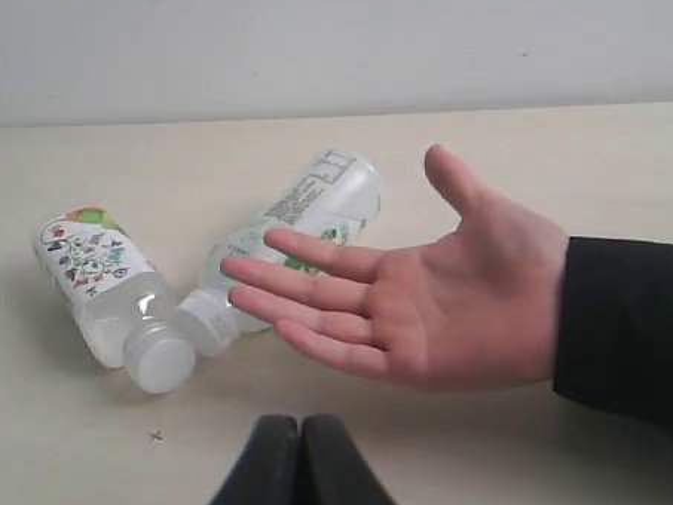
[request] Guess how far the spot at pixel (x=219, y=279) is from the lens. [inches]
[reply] It's about 18.0 inches away.
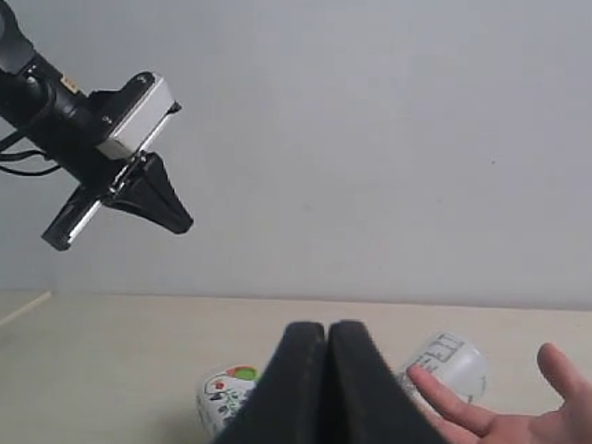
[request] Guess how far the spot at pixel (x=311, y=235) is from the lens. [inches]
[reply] It's about 32.5 inches away.
